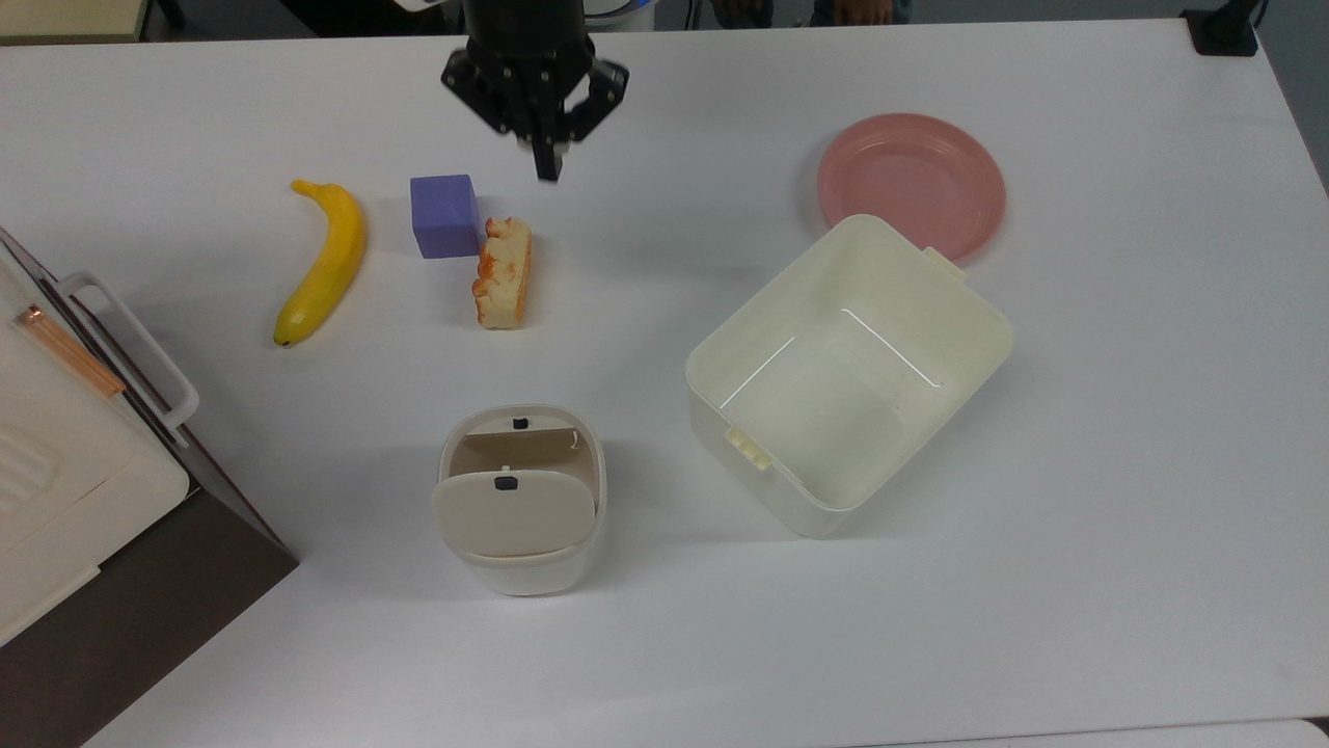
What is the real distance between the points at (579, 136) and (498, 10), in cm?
12.0
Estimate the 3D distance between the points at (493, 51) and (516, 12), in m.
0.035
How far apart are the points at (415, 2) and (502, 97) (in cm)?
15.8
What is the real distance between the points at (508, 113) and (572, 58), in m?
0.079
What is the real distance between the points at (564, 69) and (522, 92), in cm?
3.7
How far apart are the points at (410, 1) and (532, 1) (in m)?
0.075
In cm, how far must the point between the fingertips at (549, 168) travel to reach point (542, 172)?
1.2
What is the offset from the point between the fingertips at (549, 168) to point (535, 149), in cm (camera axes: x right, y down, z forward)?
-0.7, -0.8, -3.0
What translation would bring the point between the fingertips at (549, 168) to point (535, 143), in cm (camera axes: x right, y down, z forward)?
-0.6, -1.0, -3.4
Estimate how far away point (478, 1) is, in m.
0.551
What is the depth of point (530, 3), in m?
0.545
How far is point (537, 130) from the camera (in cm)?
66.3
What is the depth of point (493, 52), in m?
0.576
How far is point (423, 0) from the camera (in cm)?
50.6
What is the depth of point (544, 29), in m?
0.562
